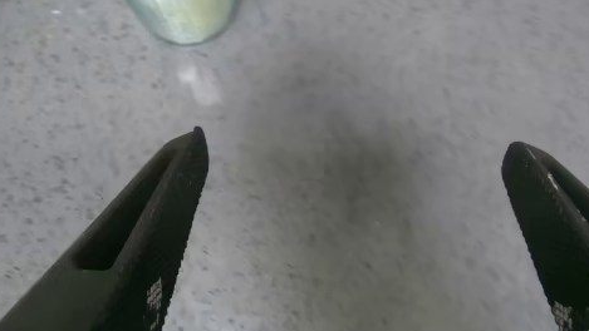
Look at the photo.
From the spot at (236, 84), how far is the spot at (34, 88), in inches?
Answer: approximately 5.2 in
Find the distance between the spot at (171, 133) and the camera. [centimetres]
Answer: approximately 28.0 cm
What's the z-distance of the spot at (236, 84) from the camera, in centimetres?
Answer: approximately 28.9 cm
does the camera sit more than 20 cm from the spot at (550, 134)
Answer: yes
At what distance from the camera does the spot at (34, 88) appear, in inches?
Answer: approximately 11.0 in
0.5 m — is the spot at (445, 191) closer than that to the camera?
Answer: yes
